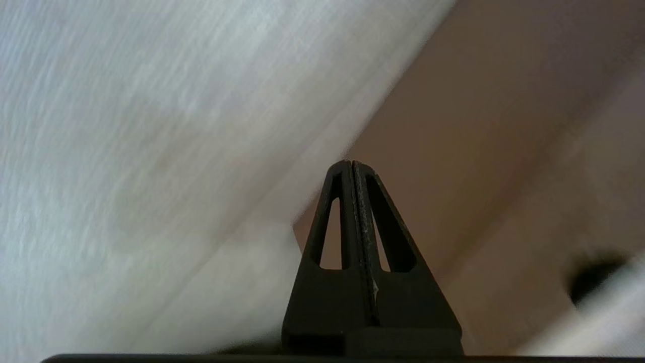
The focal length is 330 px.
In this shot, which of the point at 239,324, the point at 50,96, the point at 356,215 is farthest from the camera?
the point at 239,324

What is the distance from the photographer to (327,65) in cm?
19.3

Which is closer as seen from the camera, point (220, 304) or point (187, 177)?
point (187, 177)

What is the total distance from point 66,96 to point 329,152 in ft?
0.527

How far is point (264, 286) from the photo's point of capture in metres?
0.368

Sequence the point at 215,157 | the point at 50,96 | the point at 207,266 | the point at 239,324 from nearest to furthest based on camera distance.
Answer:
the point at 50,96 → the point at 215,157 → the point at 207,266 → the point at 239,324

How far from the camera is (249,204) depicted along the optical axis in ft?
0.846

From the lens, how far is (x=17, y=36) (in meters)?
0.132

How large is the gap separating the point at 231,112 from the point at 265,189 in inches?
3.02

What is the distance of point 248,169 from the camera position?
0.754ft

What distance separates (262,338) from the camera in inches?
18.58

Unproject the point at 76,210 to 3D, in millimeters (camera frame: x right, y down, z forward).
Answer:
(-155, 16, 205)

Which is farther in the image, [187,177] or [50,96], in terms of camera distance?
[187,177]

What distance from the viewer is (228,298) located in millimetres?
357

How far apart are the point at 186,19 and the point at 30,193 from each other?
13.8 cm

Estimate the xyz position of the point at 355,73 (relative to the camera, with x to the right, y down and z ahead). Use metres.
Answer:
(0.021, -0.070, 0.205)

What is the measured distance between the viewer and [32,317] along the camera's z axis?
10.68 inches

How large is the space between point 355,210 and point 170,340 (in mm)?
379

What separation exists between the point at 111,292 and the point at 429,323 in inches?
11.79

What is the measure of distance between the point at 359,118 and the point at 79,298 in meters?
0.273

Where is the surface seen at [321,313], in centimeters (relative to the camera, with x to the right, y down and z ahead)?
(0.0, 2.8, 7.3)

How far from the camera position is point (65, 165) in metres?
0.180

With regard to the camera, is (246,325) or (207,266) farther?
(246,325)
